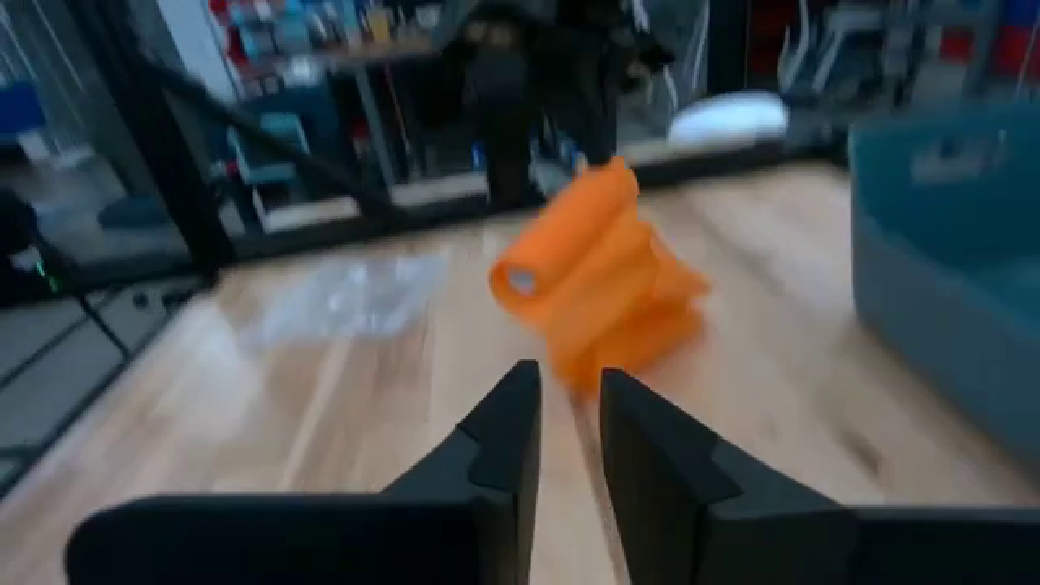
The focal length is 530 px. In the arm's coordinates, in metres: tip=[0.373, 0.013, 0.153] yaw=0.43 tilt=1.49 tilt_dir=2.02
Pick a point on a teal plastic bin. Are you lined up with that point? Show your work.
Teal plastic bin: pixel (944, 163)
Where the gripper would land if it went straight down: below the picture
Gap right in the picture: about 0.261 m
Gap up in the picture: about 0.257 m
Picture right, in the arm's axes = (cos(yaw), sin(yaw)) = (cos(0.43), sin(0.43)) = (0.909, 0.417)
Picture up, in the arm's axes = (-sin(yaw), cos(yaw)) = (-0.417, 0.909)
Move = gap right * picture right + gap up * picture up = 0.261 * (0.909, 0.417) + 0.257 * (-0.417, 0.909) = (0.130, 0.342) m
New position = tip + move = (0.373, 0.013) + (0.130, 0.342) = (0.503, 0.355) m
Distance to move = sqrt(0.130^2 + 0.342^2) = 0.366 m
Lined up (within 0.02 m)? 0.366 >= 0.02, so no
